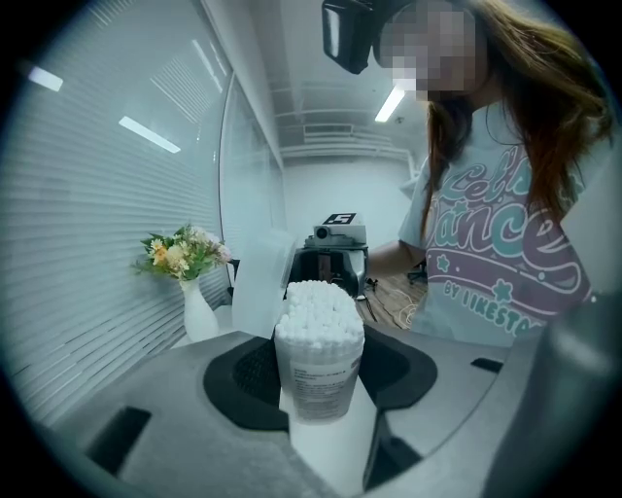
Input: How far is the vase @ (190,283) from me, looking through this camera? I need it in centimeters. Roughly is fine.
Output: About 32 centimeters
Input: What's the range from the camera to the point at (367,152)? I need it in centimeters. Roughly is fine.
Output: About 259 centimeters
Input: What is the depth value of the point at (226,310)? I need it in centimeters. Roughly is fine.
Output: About 54 centimeters
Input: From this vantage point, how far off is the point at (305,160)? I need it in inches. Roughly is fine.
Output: About 110 inches
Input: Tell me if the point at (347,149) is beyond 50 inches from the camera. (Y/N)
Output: Y
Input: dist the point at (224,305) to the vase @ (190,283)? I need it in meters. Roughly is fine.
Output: About 0.33 meters
